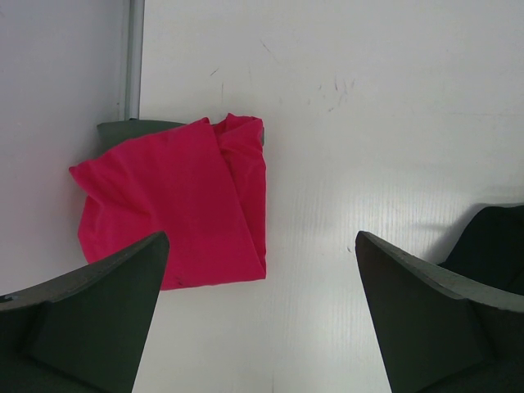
Q: How far does the hand need to go straight ahead to be even with the pink t-shirt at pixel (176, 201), in cm? Round it. Leave out the unit.
A: 16
Q: How far to the left or right of where the gripper is pointing is the pink t-shirt, in cm? Round it. Leave out the unit. Positive means left.
A: +10
